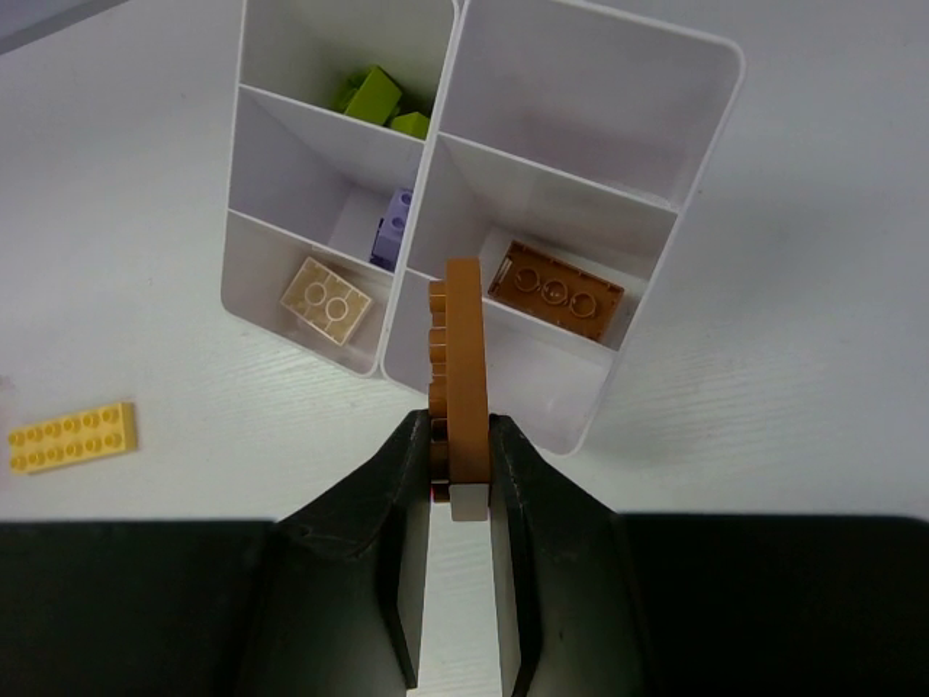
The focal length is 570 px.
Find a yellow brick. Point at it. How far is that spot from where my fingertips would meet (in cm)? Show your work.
Where the fingertips would meet: pixel (459, 426), depth ≈ 14.9 cm
Yellow brick: pixel (102, 431), depth ≈ 36.8 cm
Forward = object depth − fingertip depth = 36.8 − 14.9 = 21.9 cm
Right of the fingertips ≈ -23.2 cm
Down from the fingertips ≈ 3.5 cm
Straight-line distance = √(forward² + right² + down²) = √(21.9² + (-23.2)² + 3.5²) = 32.1 cm
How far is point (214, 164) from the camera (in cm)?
37.9
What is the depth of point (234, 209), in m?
0.265
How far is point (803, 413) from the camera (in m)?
0.274
